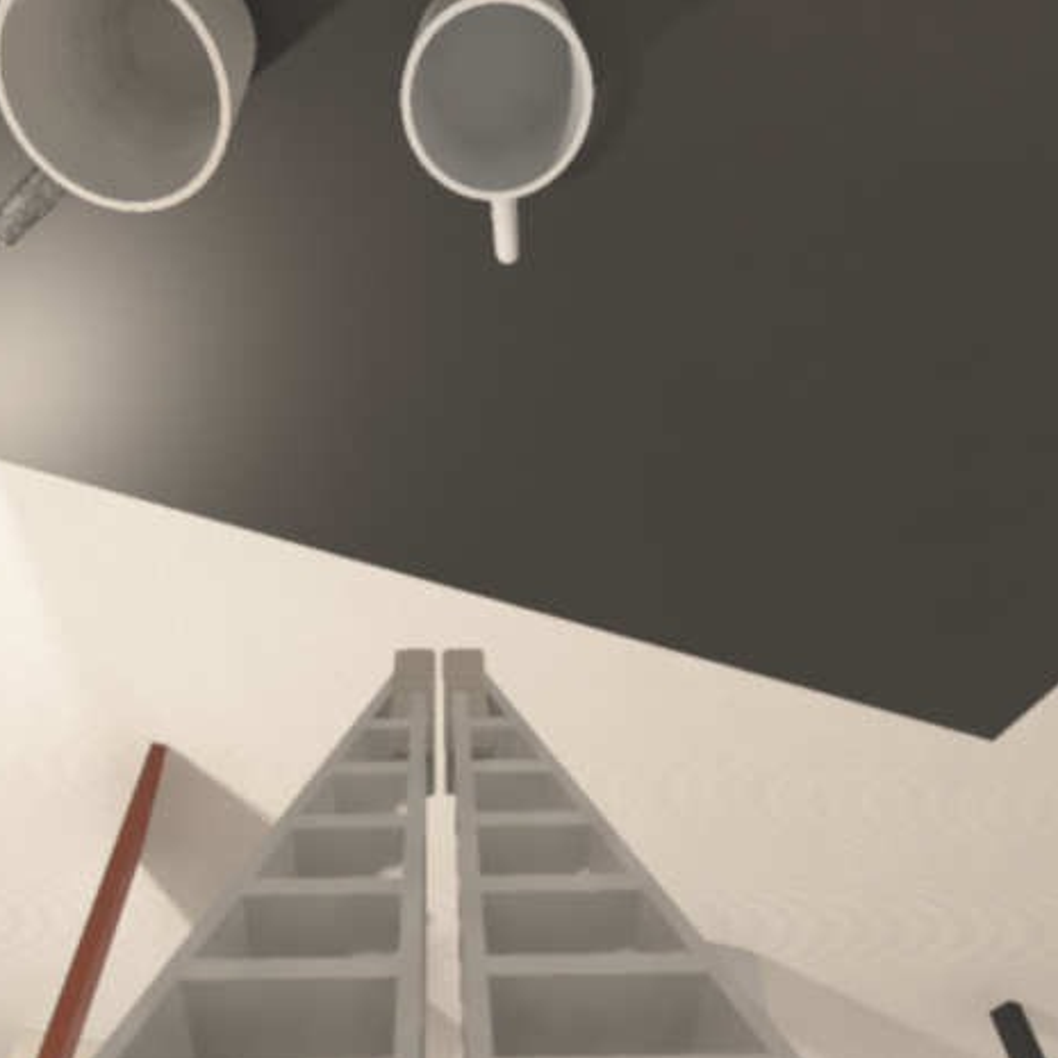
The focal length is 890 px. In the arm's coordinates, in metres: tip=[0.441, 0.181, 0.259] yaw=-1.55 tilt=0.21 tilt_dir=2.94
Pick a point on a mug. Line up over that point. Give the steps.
Mug: at (497, 101)
Going straight down, the gripper lands at: (469, 92)
Error right in the picture ≈ 0.012 m
Error up in the picture ≈ -0.003 m
Picture right, in the arm's axes = (cos(yaw), sin(yaw)) = (cos(-1.55), sin(-1.55)) = (0.021, -1.000)
Picture up, in the arm's axes = (-sin(yaw), cos(yaw)) = (1.000, 0.021)
Move = error right × picture right + error up × picture up = 0.012 × (0.021, -1.000) + (-0.003) × (1.000, 0.021) = (-0.003, -0.012) m
Goal = tip + move = (0.441, 0.181) + (-0.003, -0.012) = (0.438, 0.169) m
Length of the move = √((-0.003)² + (-0.012)²) = 0.012 m
Lined up before the move (within 0.02 m)? 0.012 < 0.02, so yes
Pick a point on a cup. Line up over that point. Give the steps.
Cup: at (124, 89)
Going straight down, the gripper lands at: (469, 92)
Error right in the picture ≈ -0.145 m
Error up in the picture ≈ 0.006 m
Picture right, in the arm's axes = (cos(yaw), sin(yaw)) = (cos(-1.55), sin(-1.55)) = (0.021, -1.000)
Picture up, in the arm's axes = (-sin(yaw), cos(yaw)) = (1.000, 0.021)
Move = error right × picture right + error up × picture up = -0.145 × (0.021, -1.000) + 0.006 × (1.000, 0.021) = (0.003, 0.145) m
Goal = tip + move = (0.441, 0.181) + (0.003, 0.145) = (0.444, 0.326) m
Length of the move = √(0.003² + 0.145²) = 0.145 m
Lined up before the move (within 0.02 m)? 0.145 ≥ 0.02, so no
